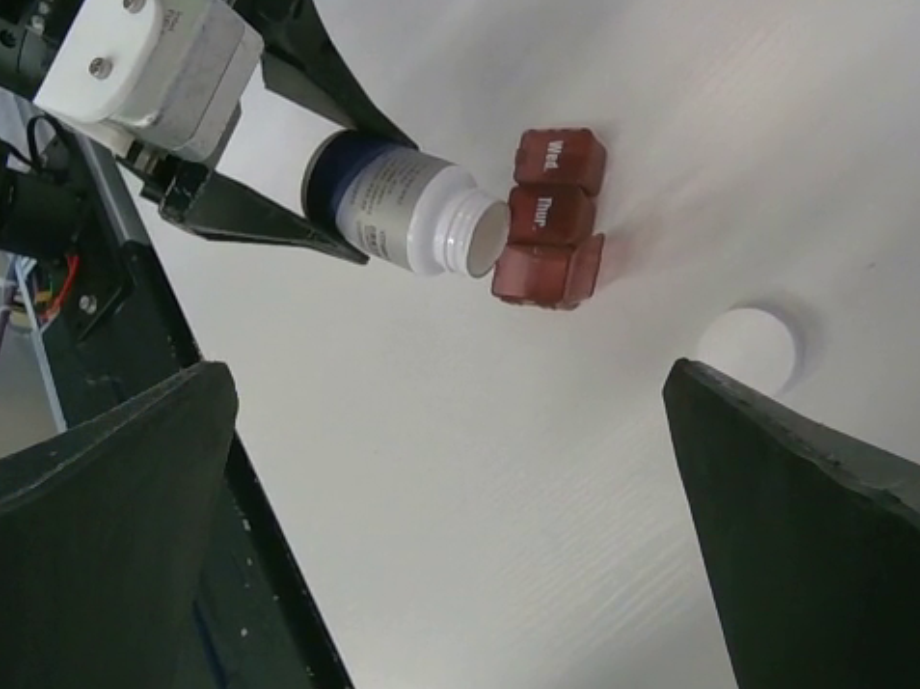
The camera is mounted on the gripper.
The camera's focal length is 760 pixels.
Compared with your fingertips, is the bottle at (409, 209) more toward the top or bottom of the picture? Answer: top
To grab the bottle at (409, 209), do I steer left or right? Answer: left
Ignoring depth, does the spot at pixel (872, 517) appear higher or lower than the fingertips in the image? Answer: lower
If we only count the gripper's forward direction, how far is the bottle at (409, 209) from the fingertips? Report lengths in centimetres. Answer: approx. 13.9 cm
